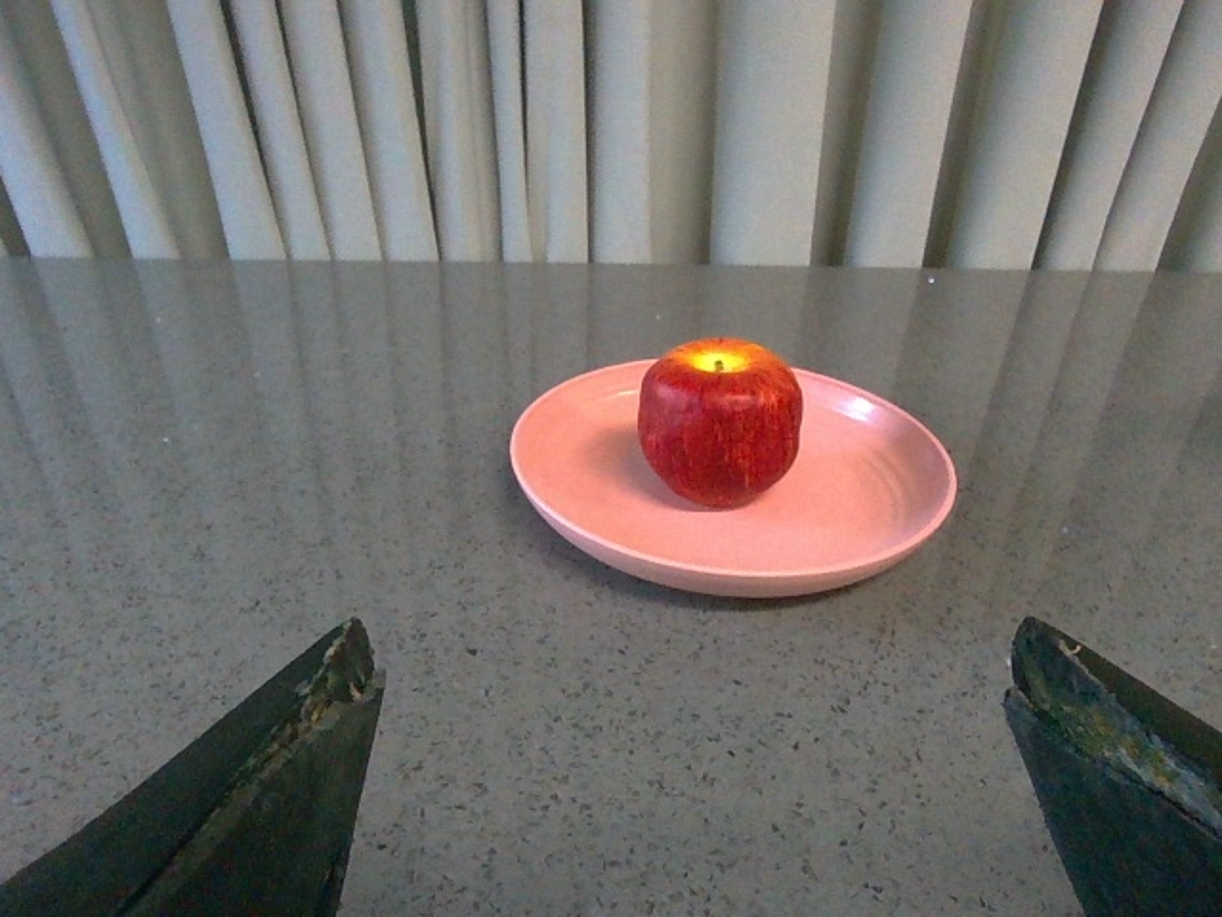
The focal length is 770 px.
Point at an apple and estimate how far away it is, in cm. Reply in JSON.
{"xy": [720, 423], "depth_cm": 30.3}
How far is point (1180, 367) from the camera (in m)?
0.520
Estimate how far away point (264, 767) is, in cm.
7.2
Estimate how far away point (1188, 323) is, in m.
0.596
